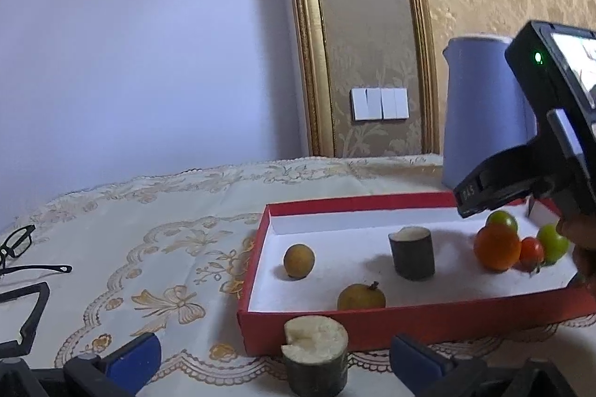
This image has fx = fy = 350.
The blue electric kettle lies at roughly 14.4 inches from the camera.
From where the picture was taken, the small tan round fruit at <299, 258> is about 10.7 inches away.
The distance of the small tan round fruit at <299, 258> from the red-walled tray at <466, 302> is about 5.3 inches.
